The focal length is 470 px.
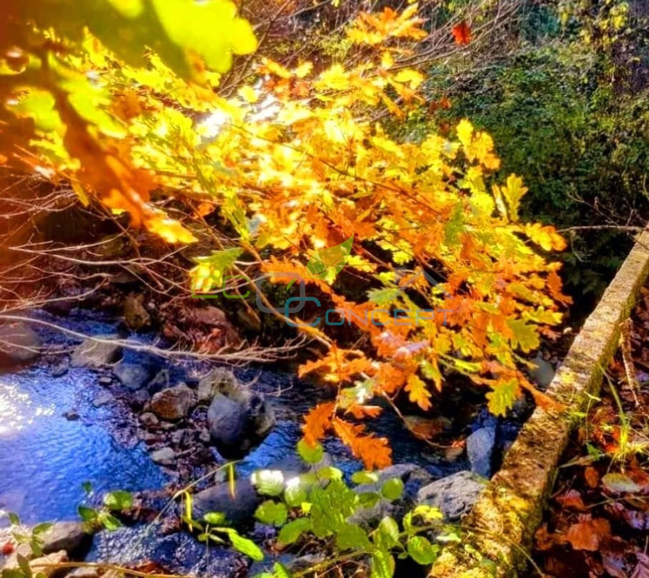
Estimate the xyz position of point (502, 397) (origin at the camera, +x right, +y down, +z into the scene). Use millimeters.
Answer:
(826, 505, 2168)

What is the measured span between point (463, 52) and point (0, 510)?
7.88m

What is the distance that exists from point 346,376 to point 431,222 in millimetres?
765

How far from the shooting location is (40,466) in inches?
181

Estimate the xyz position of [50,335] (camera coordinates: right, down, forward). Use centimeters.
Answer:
(-366, 62, 623)

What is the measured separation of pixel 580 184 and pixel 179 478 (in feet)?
22.5

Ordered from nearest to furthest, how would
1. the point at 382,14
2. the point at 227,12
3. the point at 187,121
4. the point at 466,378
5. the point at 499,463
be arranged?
1. the point at 227,12
2. the point at 187,121
3. the point at 382,14
4. the point at 499,463
5. the point at 466,378

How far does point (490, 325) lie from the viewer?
200cm

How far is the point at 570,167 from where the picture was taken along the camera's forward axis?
7234mm

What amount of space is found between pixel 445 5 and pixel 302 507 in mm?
7293

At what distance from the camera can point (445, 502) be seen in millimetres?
3562

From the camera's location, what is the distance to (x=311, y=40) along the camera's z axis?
5.19 metres

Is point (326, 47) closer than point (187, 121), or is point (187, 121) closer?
point (187, 121)

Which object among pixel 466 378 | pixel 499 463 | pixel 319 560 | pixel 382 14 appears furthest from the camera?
pixel 466 378

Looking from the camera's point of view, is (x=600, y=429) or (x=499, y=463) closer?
(x=600, y=429)

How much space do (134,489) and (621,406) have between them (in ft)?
13.8

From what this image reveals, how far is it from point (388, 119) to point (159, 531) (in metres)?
6.76

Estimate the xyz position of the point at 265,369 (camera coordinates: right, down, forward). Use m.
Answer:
(-0.81, 1.09, 6.34)

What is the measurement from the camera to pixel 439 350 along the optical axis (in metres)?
2.20

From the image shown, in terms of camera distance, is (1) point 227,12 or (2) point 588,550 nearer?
(1) point 227,12

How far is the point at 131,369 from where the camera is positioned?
19.2 ft

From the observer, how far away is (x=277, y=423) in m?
5.48

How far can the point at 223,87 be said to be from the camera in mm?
3287
